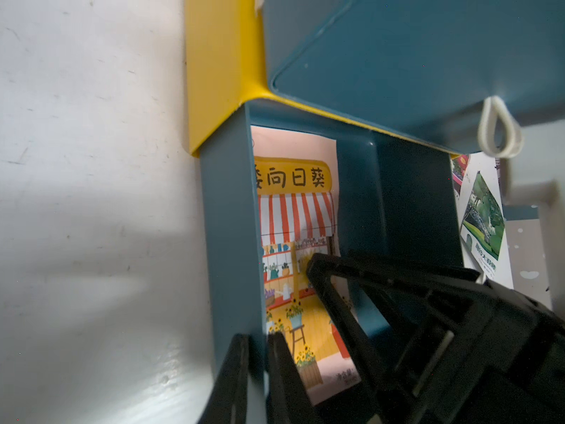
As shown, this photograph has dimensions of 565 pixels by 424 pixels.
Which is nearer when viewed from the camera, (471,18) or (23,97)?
(471,18)

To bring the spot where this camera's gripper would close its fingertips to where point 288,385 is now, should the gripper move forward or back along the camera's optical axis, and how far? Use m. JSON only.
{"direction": "back", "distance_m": 0.027}

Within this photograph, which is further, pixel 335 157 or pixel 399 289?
pixel 335 157

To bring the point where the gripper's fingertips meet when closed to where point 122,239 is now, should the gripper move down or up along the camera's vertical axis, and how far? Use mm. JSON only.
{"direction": "up", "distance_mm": 36}

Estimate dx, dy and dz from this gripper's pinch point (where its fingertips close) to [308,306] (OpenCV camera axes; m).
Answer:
(0.027, 0.011, 0.070)

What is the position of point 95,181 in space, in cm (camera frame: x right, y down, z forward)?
(-8.7, -1.3, 10.2)

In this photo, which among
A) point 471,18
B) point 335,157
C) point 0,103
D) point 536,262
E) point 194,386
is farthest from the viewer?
point 536,262

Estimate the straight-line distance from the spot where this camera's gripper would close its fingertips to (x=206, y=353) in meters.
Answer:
0.056

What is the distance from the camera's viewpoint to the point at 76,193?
0.097 metres

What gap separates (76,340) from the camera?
3.76 inches

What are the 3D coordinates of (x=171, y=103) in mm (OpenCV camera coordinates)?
(-63, -57, 127)

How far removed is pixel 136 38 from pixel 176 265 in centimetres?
11.6

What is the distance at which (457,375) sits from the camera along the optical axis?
96mm

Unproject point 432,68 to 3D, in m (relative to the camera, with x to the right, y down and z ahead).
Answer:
(0.043, -0.039, 0.073)

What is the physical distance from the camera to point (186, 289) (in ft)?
0.417

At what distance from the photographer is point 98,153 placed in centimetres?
10.3

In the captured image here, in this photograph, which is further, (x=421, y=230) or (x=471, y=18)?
(x=421, y=230)

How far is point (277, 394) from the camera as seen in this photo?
0.067 metres

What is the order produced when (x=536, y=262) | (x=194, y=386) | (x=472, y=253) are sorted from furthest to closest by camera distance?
(x=536, y=262), (x=472, y=253), (x=194, y=386)

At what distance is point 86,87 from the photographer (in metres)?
0.102

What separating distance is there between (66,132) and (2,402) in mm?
103

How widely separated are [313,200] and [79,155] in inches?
5.44

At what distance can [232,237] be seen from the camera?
104 millimetres

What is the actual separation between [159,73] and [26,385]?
145 millimetres

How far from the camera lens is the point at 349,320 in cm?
13.8

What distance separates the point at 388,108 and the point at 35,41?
0.495 ft

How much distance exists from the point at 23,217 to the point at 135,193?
0.042m
